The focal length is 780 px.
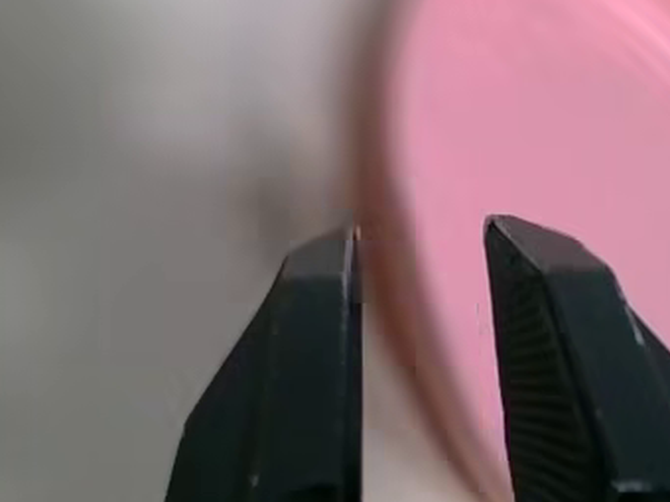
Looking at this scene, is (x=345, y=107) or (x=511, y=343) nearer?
(x=511, y=343)

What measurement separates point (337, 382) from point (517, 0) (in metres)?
0.176

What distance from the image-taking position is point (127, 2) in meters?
0.152

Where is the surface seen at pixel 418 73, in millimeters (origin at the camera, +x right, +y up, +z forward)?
(19, 41, 176)

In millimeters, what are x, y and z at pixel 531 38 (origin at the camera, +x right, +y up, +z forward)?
(55, 60, 215)

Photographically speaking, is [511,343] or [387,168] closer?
[511,343]

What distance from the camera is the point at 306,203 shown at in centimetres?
16.0

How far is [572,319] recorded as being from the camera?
72 mm

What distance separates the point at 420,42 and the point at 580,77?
7.3 centimetres

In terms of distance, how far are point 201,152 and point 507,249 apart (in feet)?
0.260

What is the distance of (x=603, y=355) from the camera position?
0.224 feet

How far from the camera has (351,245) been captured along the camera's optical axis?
0.297 feet

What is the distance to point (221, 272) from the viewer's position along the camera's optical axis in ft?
0.473

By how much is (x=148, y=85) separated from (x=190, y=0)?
0.081 feet

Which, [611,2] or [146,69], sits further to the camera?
[611,2]

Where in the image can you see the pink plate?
(649, 229)

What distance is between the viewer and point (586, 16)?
9.38 inches

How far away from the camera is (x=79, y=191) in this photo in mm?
134
